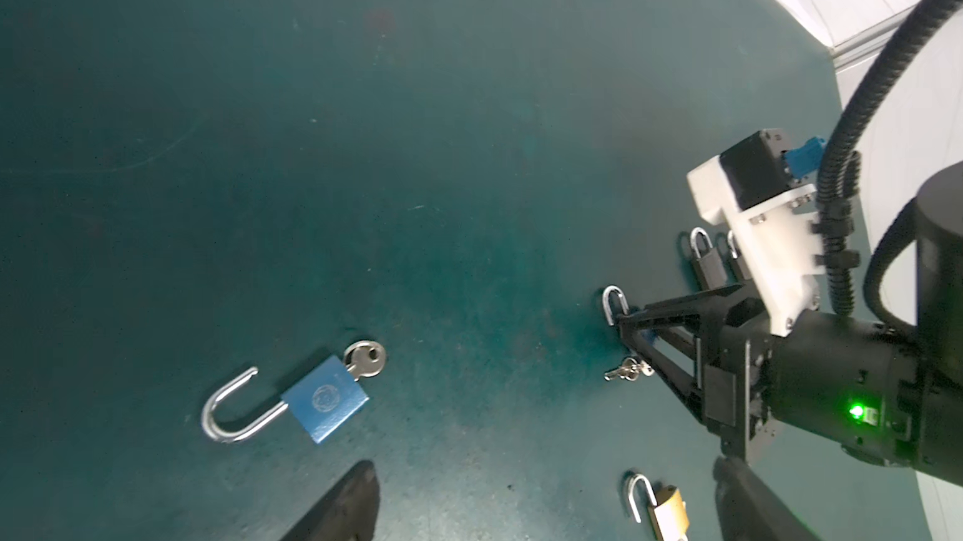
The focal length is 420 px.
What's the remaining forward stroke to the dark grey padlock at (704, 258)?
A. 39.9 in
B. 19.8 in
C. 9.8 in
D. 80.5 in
C
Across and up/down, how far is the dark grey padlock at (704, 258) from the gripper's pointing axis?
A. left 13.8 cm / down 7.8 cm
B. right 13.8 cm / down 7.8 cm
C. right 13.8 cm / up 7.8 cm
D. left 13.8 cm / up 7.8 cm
B
